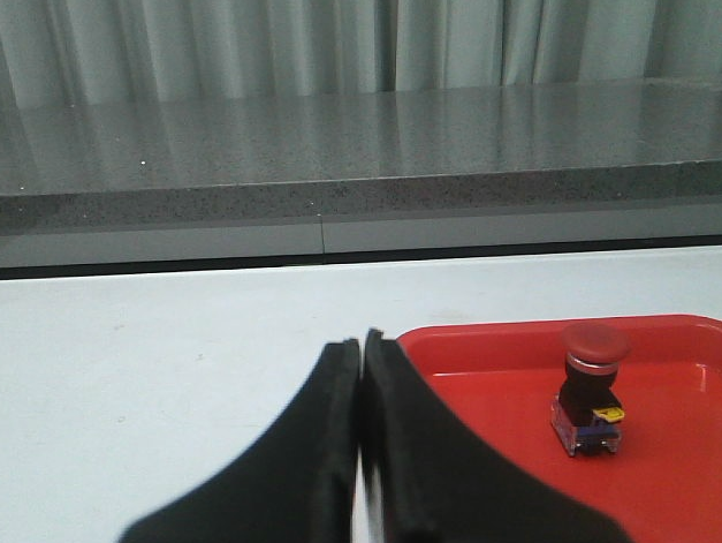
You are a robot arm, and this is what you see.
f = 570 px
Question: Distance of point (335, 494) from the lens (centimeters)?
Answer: 6 cm

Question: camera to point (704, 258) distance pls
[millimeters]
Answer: 610 mm

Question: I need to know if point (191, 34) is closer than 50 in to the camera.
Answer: Yes

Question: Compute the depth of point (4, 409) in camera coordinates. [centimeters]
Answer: 43 cm

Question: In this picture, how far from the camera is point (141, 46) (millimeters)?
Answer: 1087 mm

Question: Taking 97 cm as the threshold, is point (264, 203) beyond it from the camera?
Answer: No

